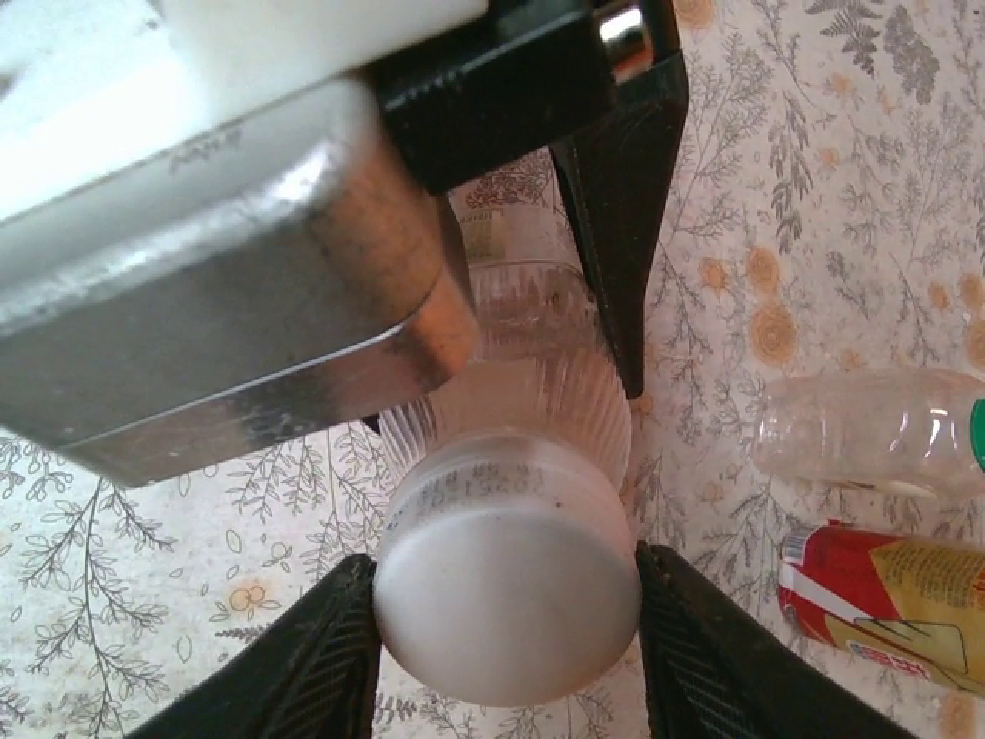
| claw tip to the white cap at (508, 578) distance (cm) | 1.7 |
